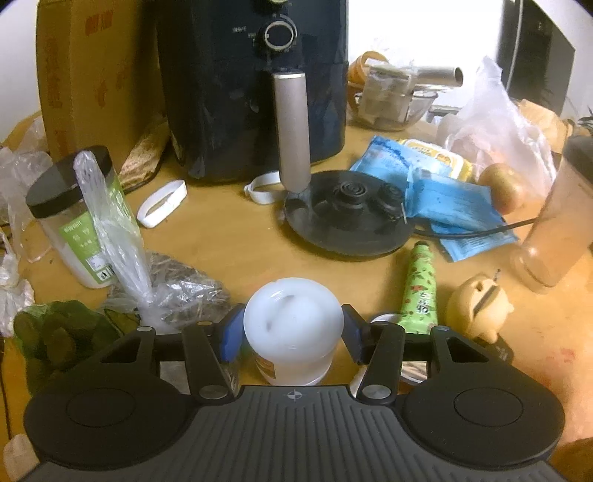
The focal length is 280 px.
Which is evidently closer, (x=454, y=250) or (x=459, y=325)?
(x=459, y=325)

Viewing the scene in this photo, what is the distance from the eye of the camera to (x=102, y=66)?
0.19 m

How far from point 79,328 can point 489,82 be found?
566 mm

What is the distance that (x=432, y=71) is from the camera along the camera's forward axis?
0.30 m

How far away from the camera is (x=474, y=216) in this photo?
0.26m

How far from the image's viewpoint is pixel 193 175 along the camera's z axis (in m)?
0.33

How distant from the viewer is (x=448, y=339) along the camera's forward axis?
3.28 inches

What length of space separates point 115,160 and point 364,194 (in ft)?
1.11

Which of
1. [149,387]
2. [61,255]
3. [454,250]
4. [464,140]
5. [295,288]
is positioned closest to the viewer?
[149,387]

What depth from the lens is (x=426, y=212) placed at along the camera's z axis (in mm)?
262

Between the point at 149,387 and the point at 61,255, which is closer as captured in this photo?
the point at 149,387

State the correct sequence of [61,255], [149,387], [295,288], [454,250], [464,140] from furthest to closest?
[464,140]
[454,250]
[61,255]
[295,288]
[149,387]

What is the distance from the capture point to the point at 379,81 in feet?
1.19

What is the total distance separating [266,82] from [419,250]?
0.730 feet

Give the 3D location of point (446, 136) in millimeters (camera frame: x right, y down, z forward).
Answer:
(248, -185, 378)

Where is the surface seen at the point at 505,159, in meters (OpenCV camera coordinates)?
(0.324, -0.139, 0.317)

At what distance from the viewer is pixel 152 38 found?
0.27m

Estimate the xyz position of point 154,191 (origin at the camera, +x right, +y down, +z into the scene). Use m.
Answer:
(-0.187, -0.078, 0.331)

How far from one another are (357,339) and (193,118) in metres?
0.28

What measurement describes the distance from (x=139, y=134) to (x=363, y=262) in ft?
1.32

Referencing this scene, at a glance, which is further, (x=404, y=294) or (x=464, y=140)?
(x=464, y=140)

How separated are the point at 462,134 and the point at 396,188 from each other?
0.21 metres

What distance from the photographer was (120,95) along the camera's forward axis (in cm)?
26.1
